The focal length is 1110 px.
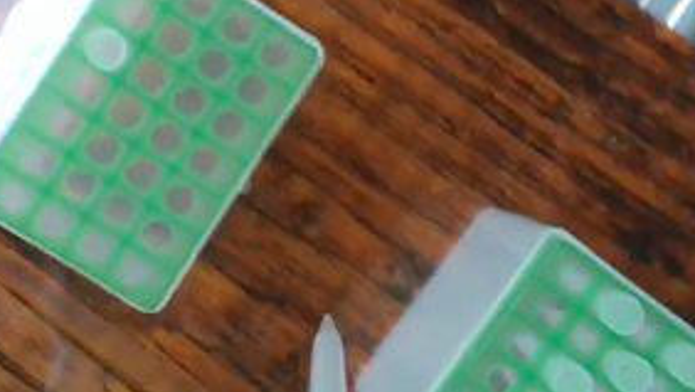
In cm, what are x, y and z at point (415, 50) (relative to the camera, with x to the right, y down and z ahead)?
(3.5, -7.4, 56.5)

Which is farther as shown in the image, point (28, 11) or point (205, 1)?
point (28, 11)

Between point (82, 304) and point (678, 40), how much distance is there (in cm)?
33.5

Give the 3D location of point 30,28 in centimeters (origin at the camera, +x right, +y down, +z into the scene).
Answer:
(-14.2, -7.5, 49.6)

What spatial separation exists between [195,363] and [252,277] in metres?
0.05

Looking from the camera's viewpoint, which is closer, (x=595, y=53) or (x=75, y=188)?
(x=75, y=188)

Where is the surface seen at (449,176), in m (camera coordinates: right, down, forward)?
(0.053, -0.010, 0.574)

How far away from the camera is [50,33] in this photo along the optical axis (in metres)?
0.42

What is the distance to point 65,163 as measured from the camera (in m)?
0.42

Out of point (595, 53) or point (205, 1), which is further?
point (595, 53)

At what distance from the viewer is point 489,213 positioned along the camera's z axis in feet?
1.86

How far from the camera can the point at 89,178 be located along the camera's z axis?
1.386 feet

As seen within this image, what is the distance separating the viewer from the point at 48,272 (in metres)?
0.56

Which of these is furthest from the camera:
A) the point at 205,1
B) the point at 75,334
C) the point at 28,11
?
the point at 75,334

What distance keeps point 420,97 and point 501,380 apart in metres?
0.17

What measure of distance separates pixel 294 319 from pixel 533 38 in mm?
190

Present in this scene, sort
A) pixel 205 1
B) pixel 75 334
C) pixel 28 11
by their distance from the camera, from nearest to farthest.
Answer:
1. pixel 205 1
2. pixel 28 11
3. pixel 75 334

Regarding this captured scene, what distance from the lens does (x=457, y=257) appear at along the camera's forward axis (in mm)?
557

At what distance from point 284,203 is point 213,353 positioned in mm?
85

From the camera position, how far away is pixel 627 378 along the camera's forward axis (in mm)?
440

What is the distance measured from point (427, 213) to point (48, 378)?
209 mm

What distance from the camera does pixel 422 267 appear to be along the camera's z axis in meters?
0.58

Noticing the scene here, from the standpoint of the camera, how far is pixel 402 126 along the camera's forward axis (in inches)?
22.39
